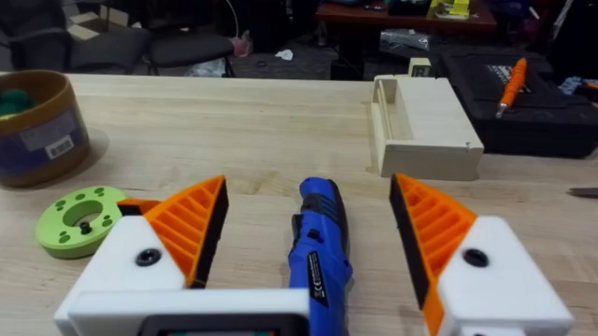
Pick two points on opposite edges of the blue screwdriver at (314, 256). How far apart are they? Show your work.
Physical size ≈ 5.4 cm
Edges: (288, 256), (348, 256)
Size in pixels = 348 - 288 = 60 px
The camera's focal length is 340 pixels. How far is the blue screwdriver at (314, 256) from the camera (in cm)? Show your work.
Distance from the camera = focal length × physical size / size in pixels = 340 × 5.4 / 60 = 30.6 cm
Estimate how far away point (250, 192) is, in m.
0.41
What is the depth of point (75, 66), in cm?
157.4
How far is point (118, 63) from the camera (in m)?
1.62
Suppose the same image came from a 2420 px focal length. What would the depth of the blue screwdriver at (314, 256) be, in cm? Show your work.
Distance from the camera = focal length × physical size / size in pixels = 2420 × 5.4 / 60 = 217.8 cm
